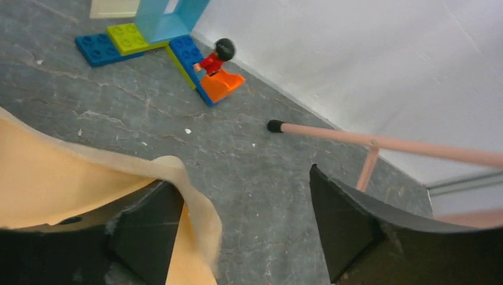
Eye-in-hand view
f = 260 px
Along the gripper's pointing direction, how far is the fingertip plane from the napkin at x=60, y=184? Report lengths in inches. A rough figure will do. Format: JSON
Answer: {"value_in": 1}
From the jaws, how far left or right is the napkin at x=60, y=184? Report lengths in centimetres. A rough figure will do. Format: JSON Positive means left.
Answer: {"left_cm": 16}
